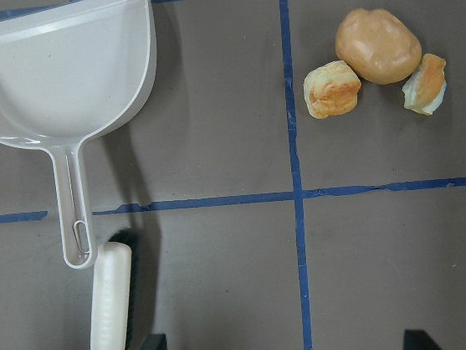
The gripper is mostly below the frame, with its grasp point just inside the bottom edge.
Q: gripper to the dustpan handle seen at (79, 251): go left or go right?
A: left
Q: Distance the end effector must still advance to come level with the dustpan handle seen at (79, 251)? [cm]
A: 23.6
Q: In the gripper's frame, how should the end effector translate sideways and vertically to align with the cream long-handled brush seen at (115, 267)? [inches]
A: 6.5 to the left, 1.8 down
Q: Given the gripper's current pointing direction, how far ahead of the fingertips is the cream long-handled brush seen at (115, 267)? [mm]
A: 263
